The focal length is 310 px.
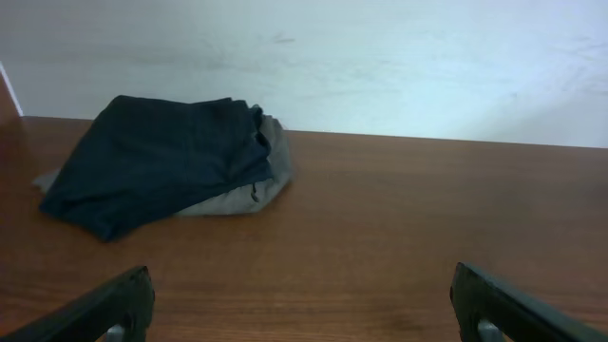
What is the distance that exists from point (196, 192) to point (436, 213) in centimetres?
31.5

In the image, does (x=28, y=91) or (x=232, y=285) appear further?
(x=28, y=91)

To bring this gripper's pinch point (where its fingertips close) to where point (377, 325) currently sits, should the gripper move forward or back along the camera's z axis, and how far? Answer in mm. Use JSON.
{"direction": "forward", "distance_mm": 176}

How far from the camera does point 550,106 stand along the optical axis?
603 mm

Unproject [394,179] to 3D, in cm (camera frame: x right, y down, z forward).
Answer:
(14.2, 1.2, 49.2)

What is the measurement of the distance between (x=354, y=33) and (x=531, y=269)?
0.436 metres

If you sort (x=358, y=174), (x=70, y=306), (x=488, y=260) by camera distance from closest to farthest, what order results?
(x=70, y=306)
(x=488, y=260)
(x=358, y=174)

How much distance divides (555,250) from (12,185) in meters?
0.703

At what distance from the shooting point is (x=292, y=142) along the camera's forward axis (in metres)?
0.581

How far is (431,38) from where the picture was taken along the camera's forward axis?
0.541 metres

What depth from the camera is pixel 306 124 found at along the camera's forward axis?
62.6cm

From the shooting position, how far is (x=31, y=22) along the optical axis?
0.537 m

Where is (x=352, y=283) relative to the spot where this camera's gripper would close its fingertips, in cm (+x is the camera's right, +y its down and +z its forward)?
(4.9, 7.9, 21.3)

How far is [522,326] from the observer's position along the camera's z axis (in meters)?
0.066

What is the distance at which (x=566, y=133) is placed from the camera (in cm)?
63.2

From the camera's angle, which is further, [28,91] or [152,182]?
[28,91]

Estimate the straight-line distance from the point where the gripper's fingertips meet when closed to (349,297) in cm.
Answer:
22.1

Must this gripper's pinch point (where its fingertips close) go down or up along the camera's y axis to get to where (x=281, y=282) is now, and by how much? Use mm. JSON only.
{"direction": "down", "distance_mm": 76}

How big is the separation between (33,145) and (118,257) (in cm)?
35.7

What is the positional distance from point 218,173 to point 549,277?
390 millimetres

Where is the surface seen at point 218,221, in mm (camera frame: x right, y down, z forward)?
(-106, 62, 378)

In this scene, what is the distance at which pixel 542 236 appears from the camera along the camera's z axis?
39.0 centimetres

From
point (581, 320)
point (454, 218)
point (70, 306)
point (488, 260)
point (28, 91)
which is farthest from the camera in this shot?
point (28, 91)

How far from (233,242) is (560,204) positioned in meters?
0.474

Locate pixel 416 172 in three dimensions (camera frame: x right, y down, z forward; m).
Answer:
(0.185, 0.002, 0.514)

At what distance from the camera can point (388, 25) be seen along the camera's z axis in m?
0.532
